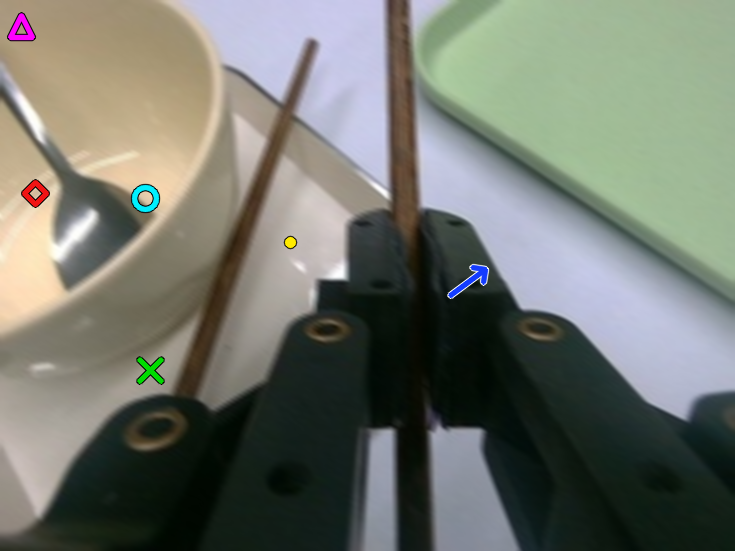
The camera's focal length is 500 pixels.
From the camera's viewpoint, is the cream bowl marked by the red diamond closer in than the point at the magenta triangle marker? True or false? false
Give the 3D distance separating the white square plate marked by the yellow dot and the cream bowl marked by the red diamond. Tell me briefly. approx 3.8 inches
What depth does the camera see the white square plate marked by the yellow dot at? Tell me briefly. About 7.2 inches from the camera.
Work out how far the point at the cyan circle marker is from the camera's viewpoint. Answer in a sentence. It's roughly 7.4 inches from the lens.
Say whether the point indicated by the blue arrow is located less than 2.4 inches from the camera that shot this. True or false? false
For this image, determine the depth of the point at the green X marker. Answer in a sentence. I'd say 6.5 inches.
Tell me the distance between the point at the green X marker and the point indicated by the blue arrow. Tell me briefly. 4.9 inches
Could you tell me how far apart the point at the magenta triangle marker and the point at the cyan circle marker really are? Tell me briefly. Somewhere around 2.5 inches.
